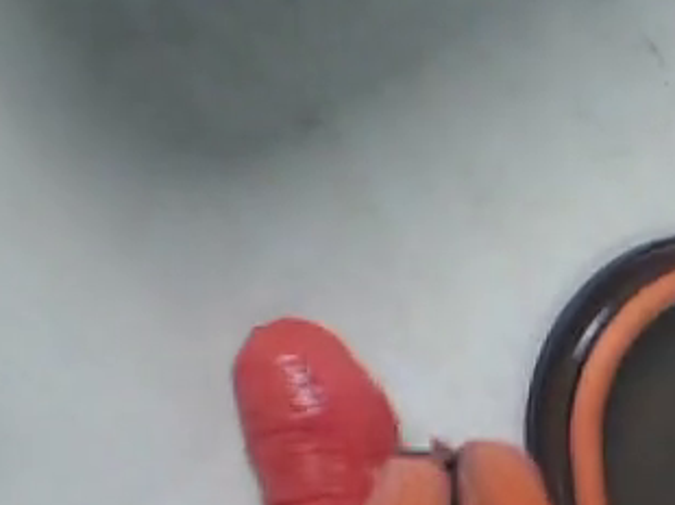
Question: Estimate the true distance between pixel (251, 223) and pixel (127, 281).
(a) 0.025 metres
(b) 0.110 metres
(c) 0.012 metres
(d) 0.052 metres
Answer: (a) 0.025 metres

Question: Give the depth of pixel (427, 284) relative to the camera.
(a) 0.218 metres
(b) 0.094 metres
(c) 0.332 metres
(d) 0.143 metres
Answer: (a) 0.218 metres

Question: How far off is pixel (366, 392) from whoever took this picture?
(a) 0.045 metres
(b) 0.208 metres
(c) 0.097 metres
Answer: (b) 0.208 metres

